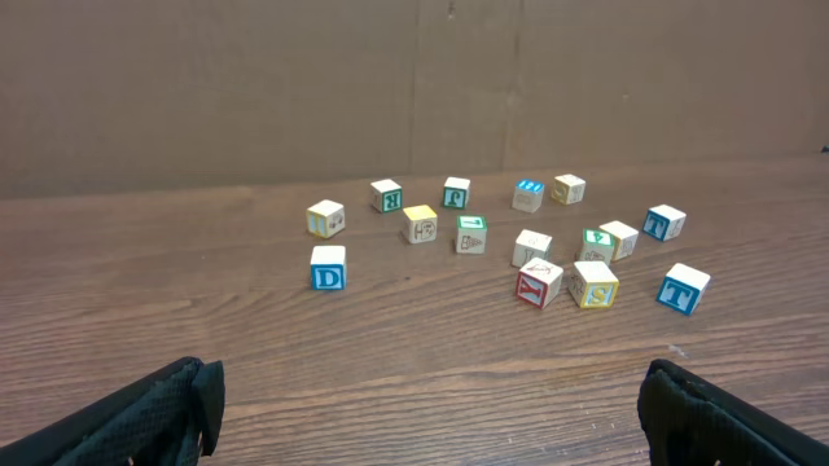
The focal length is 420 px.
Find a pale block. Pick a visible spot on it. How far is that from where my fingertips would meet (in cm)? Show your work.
Where the fingertips would meet: pixel (411, 383), depth ≈ 9.5 cm
Pale block: pixel (539, 273), depth ≈ 37.1 cm
Ahead = object depth − fingertip depth = 37.1 − 9.5 = 27.6 cm
Right of the fingertips ≈ 11.0 cm
Down from the fingertips ≈ 0.1 cm
Straight-line distance = √(ahead² + right² + down²) = √(27.6² + 11.0² + 0.1²) = 29.7 cm
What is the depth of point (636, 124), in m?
0.677
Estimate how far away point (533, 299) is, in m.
0.378
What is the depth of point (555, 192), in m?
0.571
